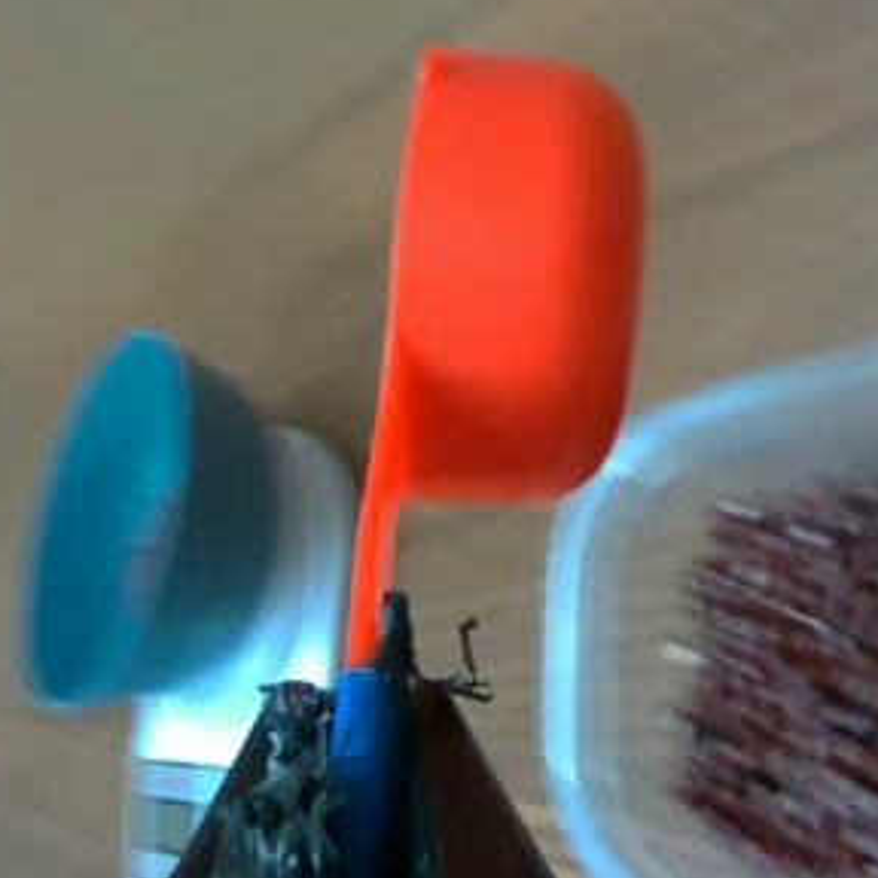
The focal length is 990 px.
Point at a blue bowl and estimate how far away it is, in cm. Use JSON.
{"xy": [117, 556], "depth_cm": 51.1}
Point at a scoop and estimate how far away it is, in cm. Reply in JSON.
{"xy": [516, 221], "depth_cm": 11.4}
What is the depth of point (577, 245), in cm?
11.4
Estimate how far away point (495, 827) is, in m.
0.065
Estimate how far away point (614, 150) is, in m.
0.120
